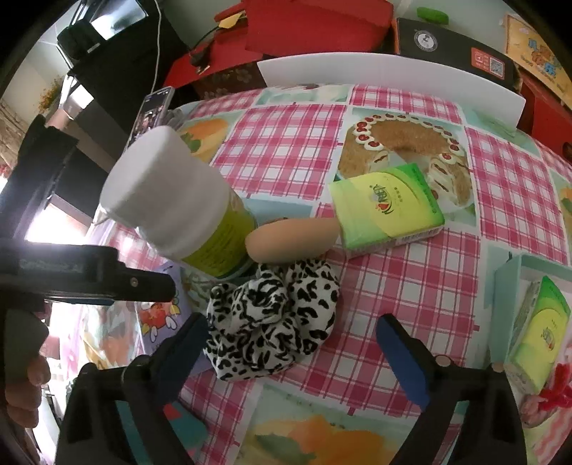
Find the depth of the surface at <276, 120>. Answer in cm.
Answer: 20.3 centimeters
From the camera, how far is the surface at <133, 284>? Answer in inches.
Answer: 3.3 inches
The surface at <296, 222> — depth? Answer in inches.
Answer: 4.2 inches
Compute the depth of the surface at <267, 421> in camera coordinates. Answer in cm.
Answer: 10.8 centimeters
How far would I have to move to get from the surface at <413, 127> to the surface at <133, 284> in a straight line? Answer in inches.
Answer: 9.4 inches
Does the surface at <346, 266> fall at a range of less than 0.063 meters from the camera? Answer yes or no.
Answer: no
